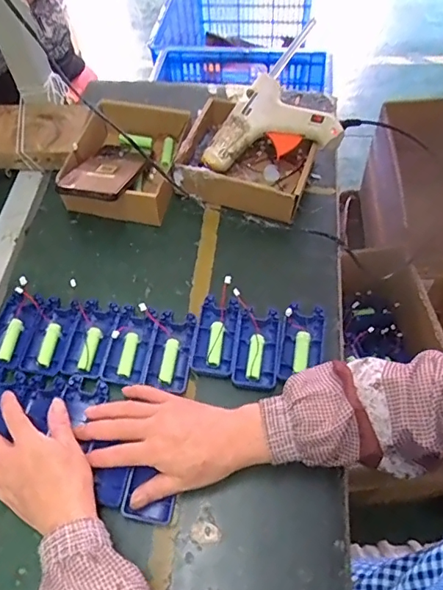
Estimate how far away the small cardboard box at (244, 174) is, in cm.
65.6
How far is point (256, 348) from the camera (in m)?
0.519
